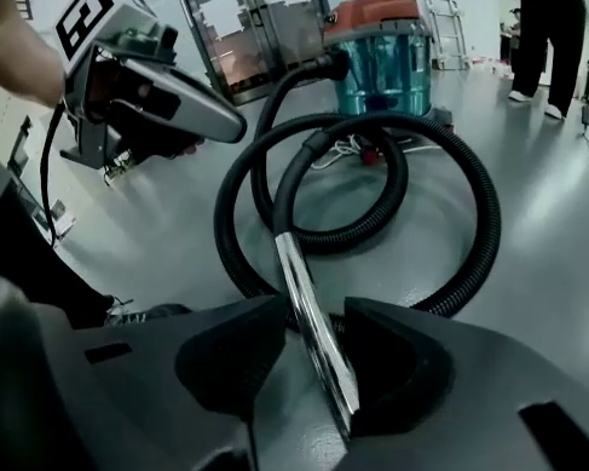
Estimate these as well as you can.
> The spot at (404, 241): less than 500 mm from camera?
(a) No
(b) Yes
(b)
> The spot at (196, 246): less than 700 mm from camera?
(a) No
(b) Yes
(b)
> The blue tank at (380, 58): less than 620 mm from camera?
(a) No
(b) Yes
(b)
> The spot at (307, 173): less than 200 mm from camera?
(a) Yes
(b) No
(b)
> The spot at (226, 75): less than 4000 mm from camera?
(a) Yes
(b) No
(a)
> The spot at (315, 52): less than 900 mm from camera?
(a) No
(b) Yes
(a)
